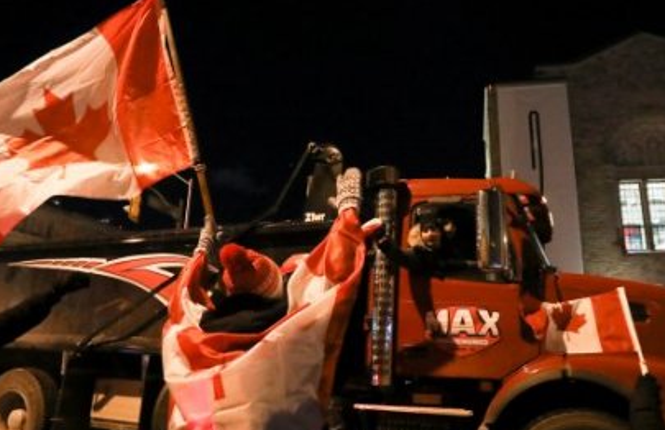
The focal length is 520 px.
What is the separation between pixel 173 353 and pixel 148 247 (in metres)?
4.83

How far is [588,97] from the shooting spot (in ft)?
58.2

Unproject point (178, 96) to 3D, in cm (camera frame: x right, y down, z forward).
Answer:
(-130, -102, 462)

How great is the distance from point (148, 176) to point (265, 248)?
68.1 inches

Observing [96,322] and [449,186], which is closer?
[449,186]

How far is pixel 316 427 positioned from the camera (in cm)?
224

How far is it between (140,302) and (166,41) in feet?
11.0

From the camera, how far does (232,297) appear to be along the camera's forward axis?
2.51m

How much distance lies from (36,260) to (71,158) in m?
3.82

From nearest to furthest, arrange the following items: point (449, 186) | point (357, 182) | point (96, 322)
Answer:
point (357, 182)
point (449, 186)
point (96, 322)

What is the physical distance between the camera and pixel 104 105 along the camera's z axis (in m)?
4.81

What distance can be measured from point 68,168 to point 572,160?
52.9 feet

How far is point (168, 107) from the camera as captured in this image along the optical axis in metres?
4.70

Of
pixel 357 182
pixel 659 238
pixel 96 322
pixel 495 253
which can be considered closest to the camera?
pixel 357 182

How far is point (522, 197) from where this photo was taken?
5.22 meters

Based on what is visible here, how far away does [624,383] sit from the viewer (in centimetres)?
389

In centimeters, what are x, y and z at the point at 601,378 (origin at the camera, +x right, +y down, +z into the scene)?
(212, 129, 394)

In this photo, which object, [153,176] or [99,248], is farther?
[99,248]

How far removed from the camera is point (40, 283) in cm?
778

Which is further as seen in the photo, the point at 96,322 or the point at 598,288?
the point at 96,322

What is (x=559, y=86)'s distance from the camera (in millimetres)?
17790

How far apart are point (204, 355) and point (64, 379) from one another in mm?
5510

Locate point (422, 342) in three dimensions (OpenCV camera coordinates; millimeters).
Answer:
(828, 1158, 4696)
